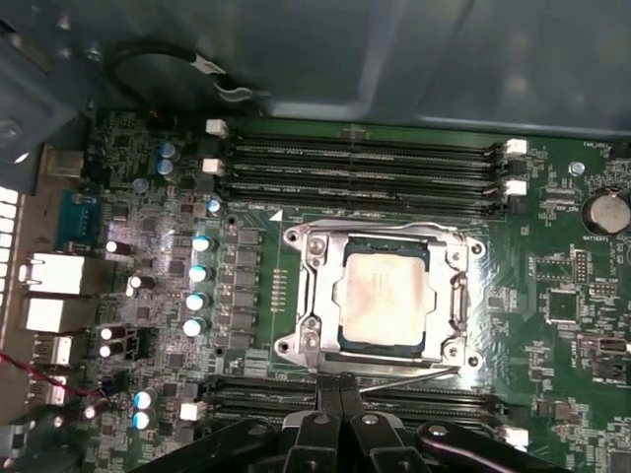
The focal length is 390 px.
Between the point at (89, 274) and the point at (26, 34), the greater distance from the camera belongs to the point at (89, 274).
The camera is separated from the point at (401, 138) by 20.5 centimeters.
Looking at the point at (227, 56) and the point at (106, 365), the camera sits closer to the point at (227, 56).
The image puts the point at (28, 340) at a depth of 17.5 centimeters.
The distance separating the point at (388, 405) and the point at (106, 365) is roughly 14.0 centimeters.
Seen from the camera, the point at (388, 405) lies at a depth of 18.8 centimeters.
